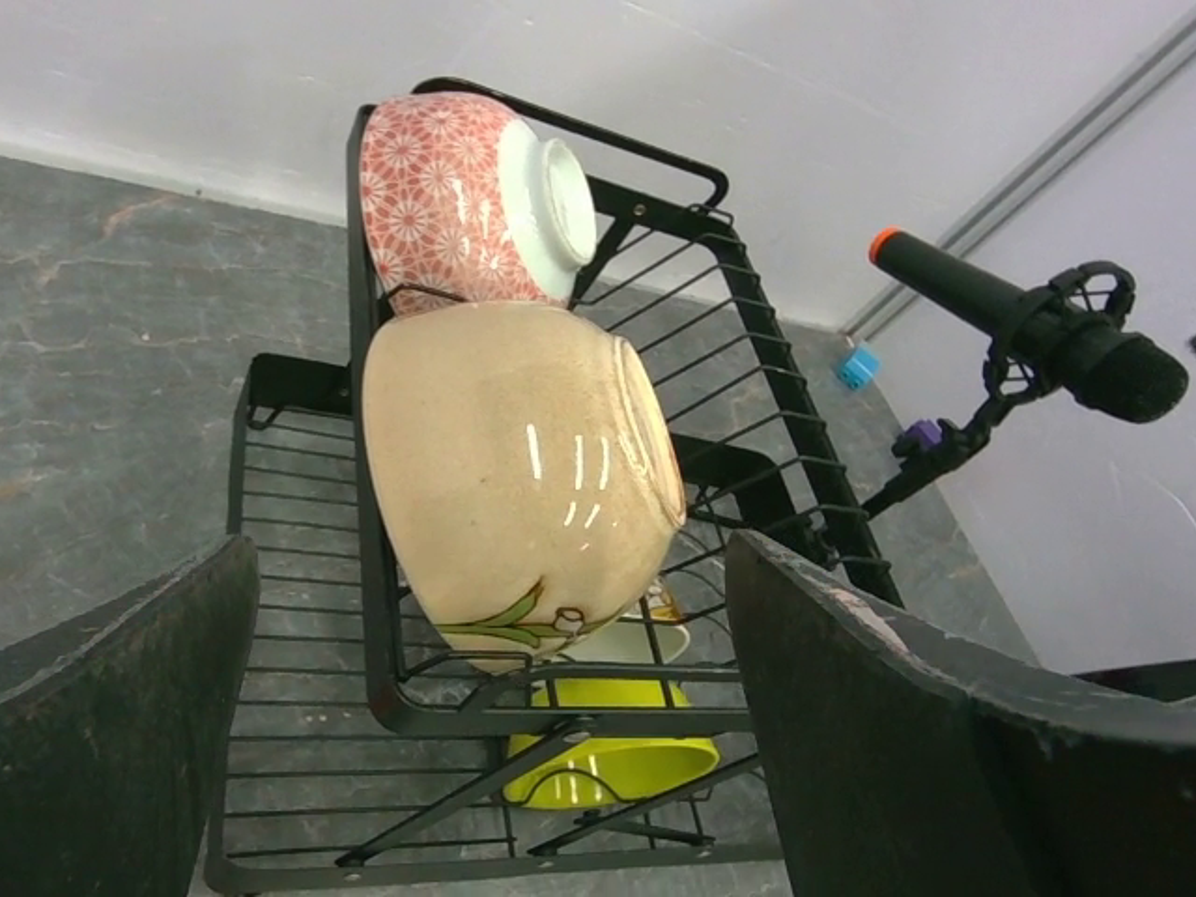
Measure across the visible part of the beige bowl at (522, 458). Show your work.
True size ≈ 10.0 cm
Edge pixels: (478, 303), (571, 644)
Size in the image = sqrt((571 - 478)^2 + (644 - 303)^2) = 353 px
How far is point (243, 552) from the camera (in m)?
0.139
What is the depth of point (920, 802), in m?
0.080
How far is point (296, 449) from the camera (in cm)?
49.7
